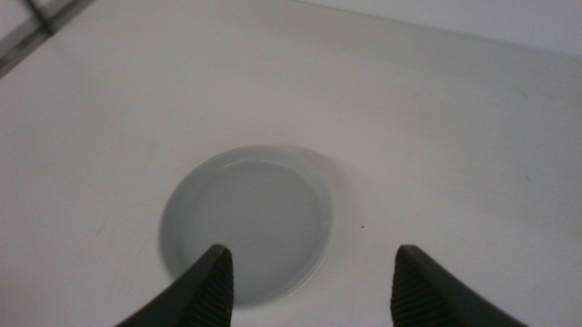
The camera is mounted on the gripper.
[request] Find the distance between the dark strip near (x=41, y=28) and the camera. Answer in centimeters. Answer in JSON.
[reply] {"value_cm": 73.0}
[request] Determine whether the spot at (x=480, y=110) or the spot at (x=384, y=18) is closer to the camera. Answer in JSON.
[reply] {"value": "spot at (x=480, y=110)"}
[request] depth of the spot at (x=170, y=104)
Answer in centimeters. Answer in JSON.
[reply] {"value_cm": 56.9}
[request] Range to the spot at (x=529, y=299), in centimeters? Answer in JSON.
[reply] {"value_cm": 36.7}
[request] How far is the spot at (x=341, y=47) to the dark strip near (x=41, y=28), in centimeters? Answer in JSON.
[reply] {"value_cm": 53.8}
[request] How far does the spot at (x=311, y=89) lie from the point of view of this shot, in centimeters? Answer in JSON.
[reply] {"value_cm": 54.2}
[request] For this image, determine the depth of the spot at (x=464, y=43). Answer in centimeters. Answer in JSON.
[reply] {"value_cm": 55.8}
